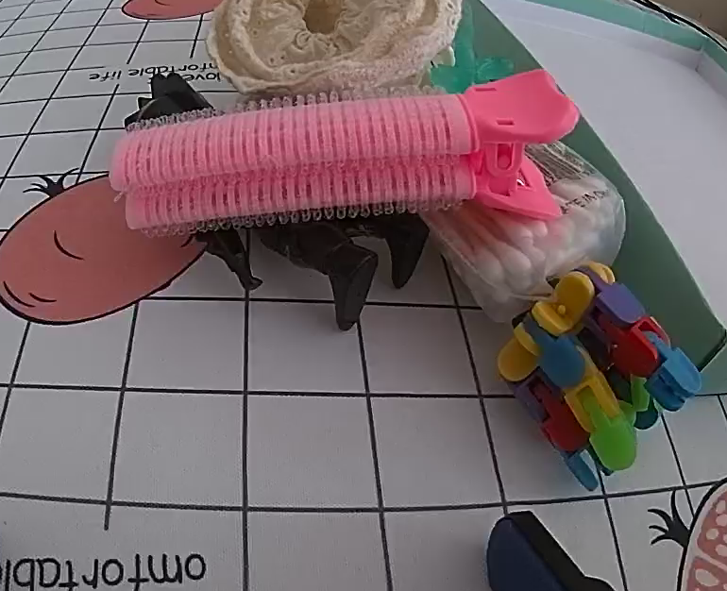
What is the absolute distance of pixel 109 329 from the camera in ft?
0.405

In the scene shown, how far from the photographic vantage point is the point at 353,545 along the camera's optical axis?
3.96 inches

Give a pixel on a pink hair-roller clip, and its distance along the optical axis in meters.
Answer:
(318,160), 0.128 meters

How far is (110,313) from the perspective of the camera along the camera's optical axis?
126 mm

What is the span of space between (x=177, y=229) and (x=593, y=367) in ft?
0.342

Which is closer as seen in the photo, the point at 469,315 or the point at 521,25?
the point at 469,315

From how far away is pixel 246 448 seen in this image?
0.361 ft

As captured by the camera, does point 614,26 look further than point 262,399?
Yes

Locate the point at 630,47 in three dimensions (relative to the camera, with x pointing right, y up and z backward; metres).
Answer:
(0.185, 0.164, -0.335)

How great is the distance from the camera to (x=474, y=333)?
141mm

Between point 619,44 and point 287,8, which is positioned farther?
point 619,44

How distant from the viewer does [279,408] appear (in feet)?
0.386

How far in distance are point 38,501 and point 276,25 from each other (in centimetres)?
14.5

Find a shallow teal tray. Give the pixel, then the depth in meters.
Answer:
[620,194], 0.161 meters

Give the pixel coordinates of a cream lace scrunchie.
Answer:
(337,14)

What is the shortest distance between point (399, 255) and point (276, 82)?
64 millimetres

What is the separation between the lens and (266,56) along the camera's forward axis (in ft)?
0.540

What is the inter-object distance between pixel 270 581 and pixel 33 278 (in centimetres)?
9.5

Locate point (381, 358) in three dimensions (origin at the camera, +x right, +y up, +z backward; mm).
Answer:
(4, -14, -131)

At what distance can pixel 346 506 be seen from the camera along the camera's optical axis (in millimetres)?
106
